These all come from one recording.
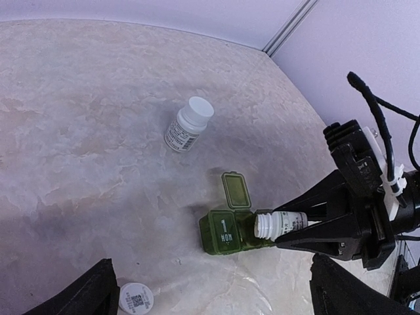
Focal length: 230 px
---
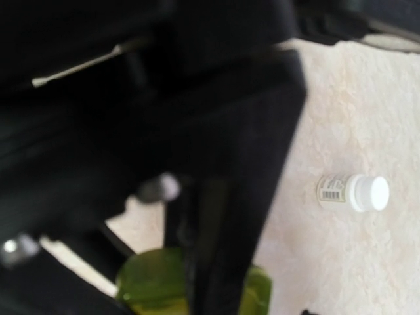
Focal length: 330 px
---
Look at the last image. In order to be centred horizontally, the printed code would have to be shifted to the left.
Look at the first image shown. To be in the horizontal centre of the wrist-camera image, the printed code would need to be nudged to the right.
